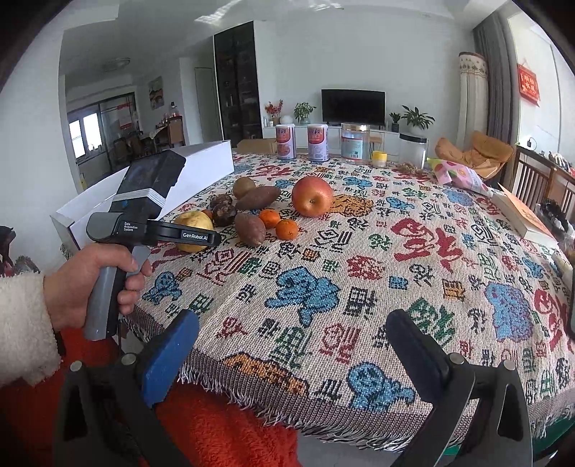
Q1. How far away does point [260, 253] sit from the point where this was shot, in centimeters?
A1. Maybe 29.1 centimeters.

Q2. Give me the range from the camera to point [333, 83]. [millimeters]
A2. Somewhere near 2402 millimeters.

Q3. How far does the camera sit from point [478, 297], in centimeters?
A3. That's 18.9 centimeters.

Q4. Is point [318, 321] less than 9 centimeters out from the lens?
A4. no

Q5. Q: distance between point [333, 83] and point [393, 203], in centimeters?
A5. Around 298.6 centimeters, point to point.

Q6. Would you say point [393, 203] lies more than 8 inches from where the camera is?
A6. yes

